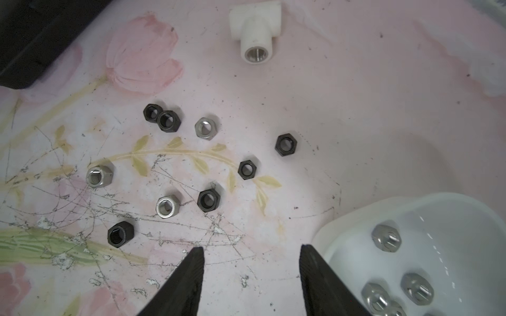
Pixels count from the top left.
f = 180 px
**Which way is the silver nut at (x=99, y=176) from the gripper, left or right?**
left

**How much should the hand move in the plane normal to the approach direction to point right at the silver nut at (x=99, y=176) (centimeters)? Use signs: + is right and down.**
-19.6, 3.6

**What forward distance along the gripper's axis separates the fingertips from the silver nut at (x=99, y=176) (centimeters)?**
12.9

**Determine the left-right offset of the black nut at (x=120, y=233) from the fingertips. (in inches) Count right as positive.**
-6.4

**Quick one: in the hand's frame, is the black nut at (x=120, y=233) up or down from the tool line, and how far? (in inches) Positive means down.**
3.6

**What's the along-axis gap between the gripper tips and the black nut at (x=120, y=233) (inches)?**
3.7

